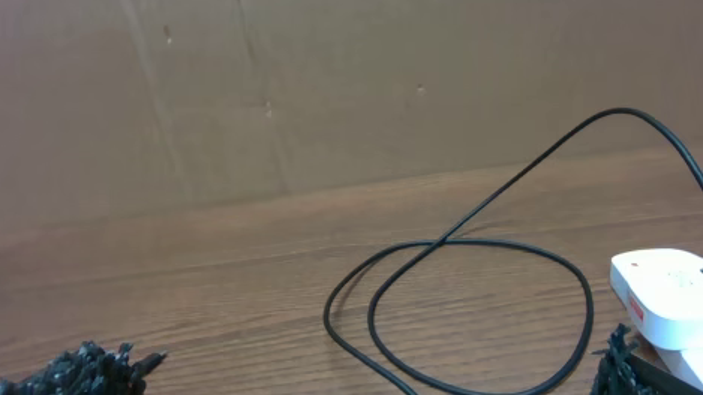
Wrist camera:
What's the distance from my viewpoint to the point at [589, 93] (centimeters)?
57.5 centimeters
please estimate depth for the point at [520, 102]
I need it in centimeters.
58.8 centimeters
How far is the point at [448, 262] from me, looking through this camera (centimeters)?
44.8 centimeters
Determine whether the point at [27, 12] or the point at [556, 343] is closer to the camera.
The point at [556, 343]
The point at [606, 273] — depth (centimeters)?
39.1 centimeters
